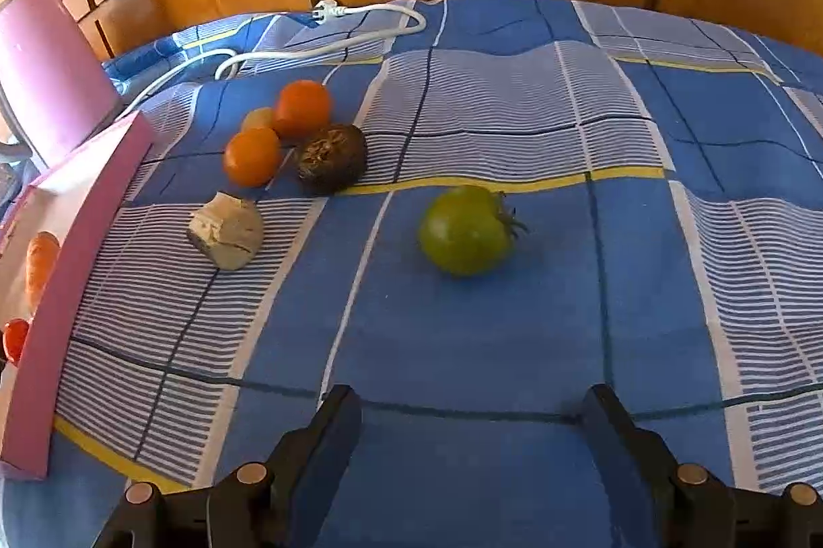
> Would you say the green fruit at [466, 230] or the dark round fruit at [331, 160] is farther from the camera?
The dark round fruit
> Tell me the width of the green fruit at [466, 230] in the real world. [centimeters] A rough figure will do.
3 centimeters
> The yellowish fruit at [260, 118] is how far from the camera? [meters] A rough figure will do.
0.22 meters
